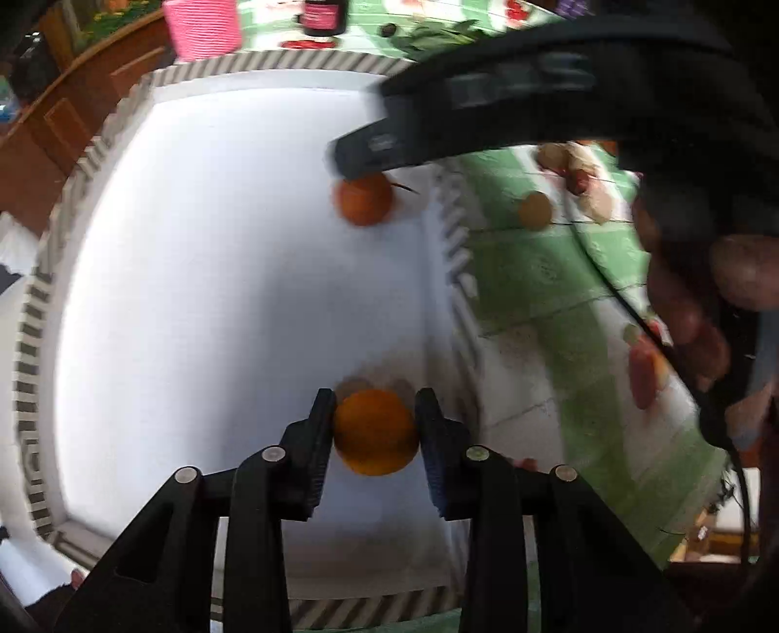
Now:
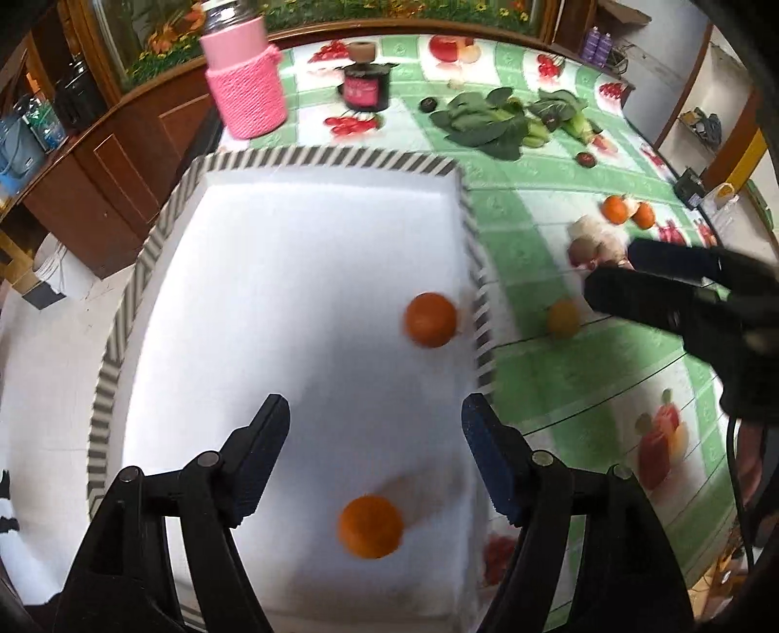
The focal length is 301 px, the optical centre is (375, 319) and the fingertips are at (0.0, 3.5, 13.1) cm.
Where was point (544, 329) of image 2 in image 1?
[515, 221]
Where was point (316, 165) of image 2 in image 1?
[271, 69]
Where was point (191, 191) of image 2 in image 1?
[137, 105]
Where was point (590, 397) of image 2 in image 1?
[572, 296]
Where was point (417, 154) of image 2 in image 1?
[376, 55]
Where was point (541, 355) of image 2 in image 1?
[513, 246]
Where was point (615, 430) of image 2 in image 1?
[601, 335]
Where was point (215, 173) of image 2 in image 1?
[164, 87]
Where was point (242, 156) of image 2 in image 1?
[193, 66]
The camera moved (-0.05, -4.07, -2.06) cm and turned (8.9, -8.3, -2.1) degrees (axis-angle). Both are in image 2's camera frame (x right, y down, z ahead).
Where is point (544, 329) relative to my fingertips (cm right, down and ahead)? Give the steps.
Same point in image 1: (515, 221)
Lens distortion: too large to triangulate
Depth by eye ≈ 18.9 cm
Right of the camera ≈ 12.1 cm
Down from the camera ≈ 0.7 cm
From the fingertips = (right, down, depth) - fingertips = (12.1, 0.7, 18.9) - (0.0, 3.5, 13.1) = (12.1, -2.8, 5.8) cm
If I closed now, would that point be between the fingertips? no
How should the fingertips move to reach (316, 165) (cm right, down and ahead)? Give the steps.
Same point in image 1: (271, 69)
Lens distortion: too large to triangulate
Depth by eye ≈ 21.6 cm
Right of the camera ≈ -4.7 cm
Down from the camera ≈ -12.4 cm
From the fingertips = (right, down, depth) - fingertips = (-4.7, -12.4, 21.6) - (0.0, 3.5, 13.1) = (-4.7, -15.9, 8.5) cm
If I closed now, would that point be between the fingertips? no
